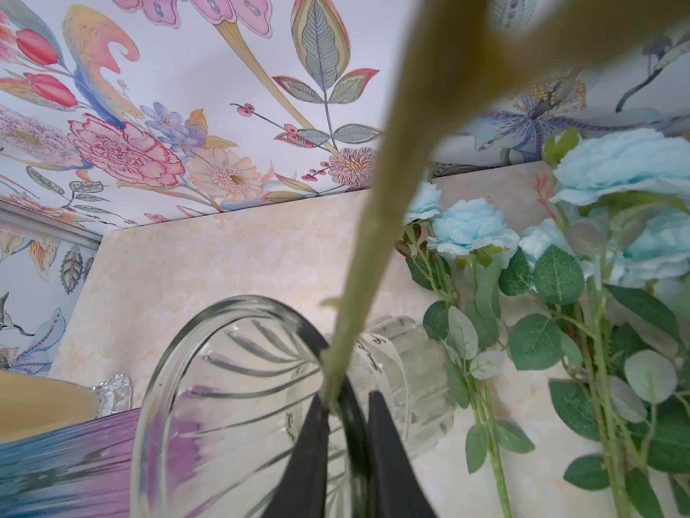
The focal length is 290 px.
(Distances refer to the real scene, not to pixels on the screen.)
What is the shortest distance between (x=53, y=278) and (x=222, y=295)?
0.511 meters

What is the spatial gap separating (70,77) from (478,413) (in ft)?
1.483

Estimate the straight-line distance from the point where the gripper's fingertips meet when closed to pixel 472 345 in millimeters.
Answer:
150

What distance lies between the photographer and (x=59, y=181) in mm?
457

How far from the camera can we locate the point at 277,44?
21.5 centimetres

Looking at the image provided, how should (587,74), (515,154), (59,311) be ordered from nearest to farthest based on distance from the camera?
(587,74) → (515,154) → (59,311)

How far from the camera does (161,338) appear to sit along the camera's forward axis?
47.0 centimetres

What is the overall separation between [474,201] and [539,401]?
15.6cm

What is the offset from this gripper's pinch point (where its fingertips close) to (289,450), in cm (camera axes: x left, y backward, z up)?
(2.8, -4.6, -3.9)

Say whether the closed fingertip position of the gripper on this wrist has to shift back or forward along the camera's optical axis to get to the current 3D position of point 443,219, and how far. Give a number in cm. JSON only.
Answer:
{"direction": "forward", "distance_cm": 15.1}

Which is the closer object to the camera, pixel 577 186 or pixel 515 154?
pixel 577 186

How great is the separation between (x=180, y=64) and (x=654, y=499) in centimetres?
43.6

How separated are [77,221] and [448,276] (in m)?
0.766

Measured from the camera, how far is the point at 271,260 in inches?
16.14

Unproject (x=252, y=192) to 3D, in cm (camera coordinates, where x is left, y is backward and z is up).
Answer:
(13.5, -42.2, 9.1)

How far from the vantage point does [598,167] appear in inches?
6.84

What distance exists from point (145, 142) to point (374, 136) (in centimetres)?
27.2

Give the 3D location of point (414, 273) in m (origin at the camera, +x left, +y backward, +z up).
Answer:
(-0.070, -0.292, -0.013)

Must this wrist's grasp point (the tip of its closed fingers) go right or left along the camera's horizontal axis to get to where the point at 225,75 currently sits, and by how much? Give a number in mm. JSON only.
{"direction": "left", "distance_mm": 104}

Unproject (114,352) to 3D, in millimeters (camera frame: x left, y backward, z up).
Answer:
(406, -519, -153)

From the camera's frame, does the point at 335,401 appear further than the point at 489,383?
No

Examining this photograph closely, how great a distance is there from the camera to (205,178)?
0.398 metres

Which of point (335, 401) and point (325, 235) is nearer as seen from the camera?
point (335, 401)

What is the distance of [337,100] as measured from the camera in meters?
0.256

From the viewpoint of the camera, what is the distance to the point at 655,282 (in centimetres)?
17.9

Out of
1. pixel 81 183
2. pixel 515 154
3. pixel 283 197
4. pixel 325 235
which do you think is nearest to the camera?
pixel 515 154

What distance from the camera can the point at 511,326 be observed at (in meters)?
0.253
